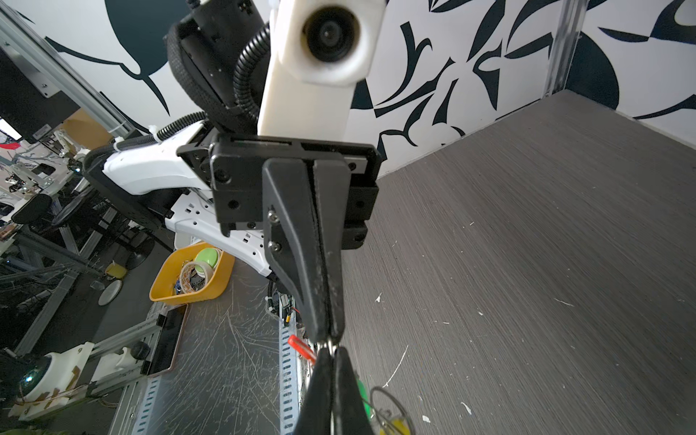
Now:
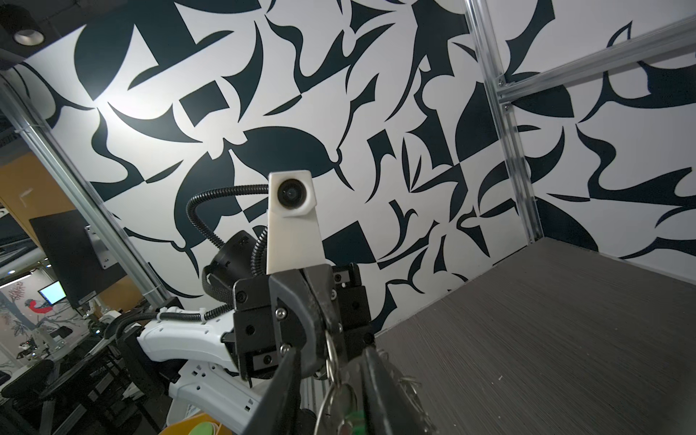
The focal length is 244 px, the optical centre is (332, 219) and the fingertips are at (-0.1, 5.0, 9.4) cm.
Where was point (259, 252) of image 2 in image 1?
[248, 70]
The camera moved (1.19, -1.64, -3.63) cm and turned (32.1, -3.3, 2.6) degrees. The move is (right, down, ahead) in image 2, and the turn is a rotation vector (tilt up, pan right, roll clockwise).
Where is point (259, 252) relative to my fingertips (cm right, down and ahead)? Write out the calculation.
Match in image 1: (248, 70)
Lens distortion: small, but non-square pixels can throw off triangulation
Depth ≈ 23.5 cm
Right of the camera ≈ -6.9 cm
Down from the camera ≈ 2.9 cm
From the fingertips = (right, down, depth) − fingertips = (-6.9, 2.9, 23.5) − (-0.1, 5.0, 9.4) = (-6.8, -2.1, 14.1) cm
Between the fingers? no
